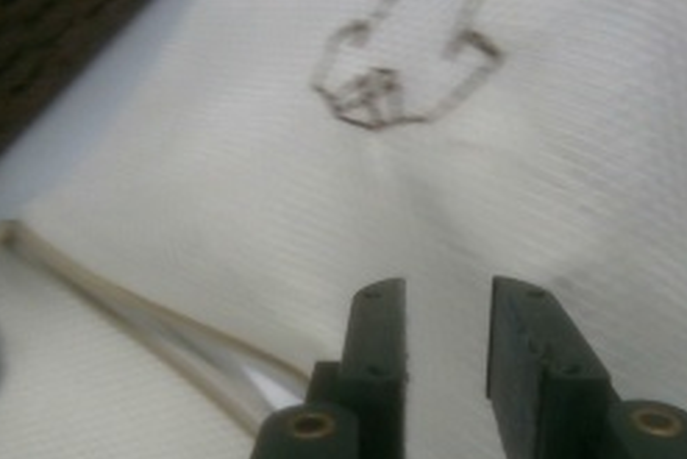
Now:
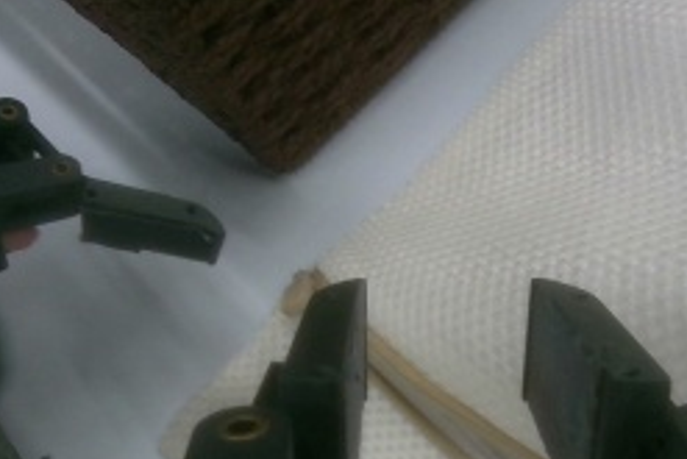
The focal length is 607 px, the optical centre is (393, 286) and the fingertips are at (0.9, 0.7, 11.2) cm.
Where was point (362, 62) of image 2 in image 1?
[3, 97]
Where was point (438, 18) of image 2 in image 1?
[70, 58]
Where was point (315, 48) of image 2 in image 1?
out of view
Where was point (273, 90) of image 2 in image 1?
out of view
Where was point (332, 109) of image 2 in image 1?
out of view
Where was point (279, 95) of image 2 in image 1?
out of view
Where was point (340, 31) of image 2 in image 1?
out of view
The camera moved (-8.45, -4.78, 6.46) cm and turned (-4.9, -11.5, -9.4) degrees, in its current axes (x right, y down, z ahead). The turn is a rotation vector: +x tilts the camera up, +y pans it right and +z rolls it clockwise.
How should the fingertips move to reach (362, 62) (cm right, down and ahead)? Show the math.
Match in image 1: (3, 97)
Lens distortion: small
With the camera's turn undone = (3, 97) rotated by (4.9, 11.5, 9.4) degrees = (184, 11)
Shift in x = 184 − 362 = -178 px
Pixels from centre = 184 − 393 = -209 px
Depth = (focal length × move right − pixels from centre × move ahead) ÷ shift = (607 × (-8.45) − (-209) × 6.46) ÷ (-178) = (-5129.15 − (-1350.14)) ÷ (-178) = -3779.01 ÷ (-178) = 21.2 cm
Right of the camera = (x − centre x) × depth ÷ focal length = (362 − 393) × 21.2 ÷ 607 = -1.1 cm
Down from the camera = (y − centre y) × depth ÷ focal length = (62 − 286) × 21.2 ÷ 607 = -7.8 cm
From the fingertips = (right, down, depth) − fingertips = (-1.1, -7.8, 21.2) − (0.9, 0.7, 11.2) = (-2.0, -8.5, 10.0) cm
Would closing now pinch that exact spot? no
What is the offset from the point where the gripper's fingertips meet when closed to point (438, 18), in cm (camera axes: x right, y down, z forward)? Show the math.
Match in image 1: (70, 58)
Lens distortion: small
With the camera's turn undone = (70, 58) rotated by (4.9, 11.5, 9.4) degrees = (246, -22)
Shift in x = 246 − 438 = -192 px
Pixels from centre = 246 − 393 = -147 px
Depth = (focal length × move right − pixels from centre × move ahead) ÷ shift = (607 × (-8.45) − (-147) × 6.46) ÷ (-192) = (-5129.15 − (-949.62)) ÷ (-192) = -4179.53 ÷ (-192) = 21.8 cm
Right of the camera = (x − centre x) × depth ÷ focal length = (438 − 393) × 21.8 ÷ 607 = 1.6 cm
Down from the camera = (y − centre y) × depth ÷ focal length = (18 − 286) × 21.8 ÷ 607 = -9.6 cm
From the fingertips = (right, down, depth) − fingertips = (1.6, -9.6, 21.8) − (0.9, 0.7, 11.2) = (0.7, -10.3, 10.6) cm
Would closing now pinch that exact spot? no
